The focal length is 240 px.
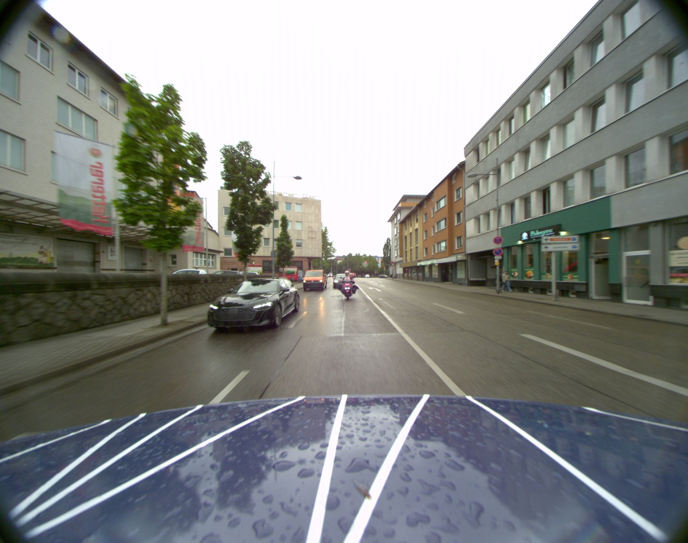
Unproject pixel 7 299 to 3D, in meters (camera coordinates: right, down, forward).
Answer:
(-7.15, 0.53, 5.11)

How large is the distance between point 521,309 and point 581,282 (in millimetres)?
5420

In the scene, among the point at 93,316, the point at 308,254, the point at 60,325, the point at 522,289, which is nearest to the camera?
the point at 60,325

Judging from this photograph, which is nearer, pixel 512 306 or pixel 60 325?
pixel 60 325

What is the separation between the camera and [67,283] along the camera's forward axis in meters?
6.25

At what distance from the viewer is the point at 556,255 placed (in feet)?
47.7

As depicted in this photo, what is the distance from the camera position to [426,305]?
1178 cm

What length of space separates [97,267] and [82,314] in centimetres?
1850

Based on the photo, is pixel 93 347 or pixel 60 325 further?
pixel 60 325

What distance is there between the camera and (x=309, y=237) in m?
45.1

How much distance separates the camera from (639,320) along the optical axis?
8.48m

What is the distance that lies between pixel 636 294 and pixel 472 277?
44.7 feet

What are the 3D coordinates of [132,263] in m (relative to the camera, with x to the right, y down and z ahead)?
(-20.24, -1.05, 22.96)

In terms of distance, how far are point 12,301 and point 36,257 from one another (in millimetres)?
16326

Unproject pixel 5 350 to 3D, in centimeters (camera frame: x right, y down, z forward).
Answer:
(-718, 162, 511)

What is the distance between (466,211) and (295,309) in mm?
22637

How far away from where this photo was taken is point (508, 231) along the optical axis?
18666mm

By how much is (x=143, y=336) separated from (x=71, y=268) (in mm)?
18967

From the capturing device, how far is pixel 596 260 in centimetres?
1260

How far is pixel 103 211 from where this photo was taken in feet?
26.5

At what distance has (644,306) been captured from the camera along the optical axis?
410 inches

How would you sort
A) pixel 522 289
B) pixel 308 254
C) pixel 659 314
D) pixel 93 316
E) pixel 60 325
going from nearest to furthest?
1. pixel 60 325
2. pixel 93 316
3. pixel 659 314
4. pixel 522 289
5. pixel 308 254

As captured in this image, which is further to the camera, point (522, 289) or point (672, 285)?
point (522, 289)
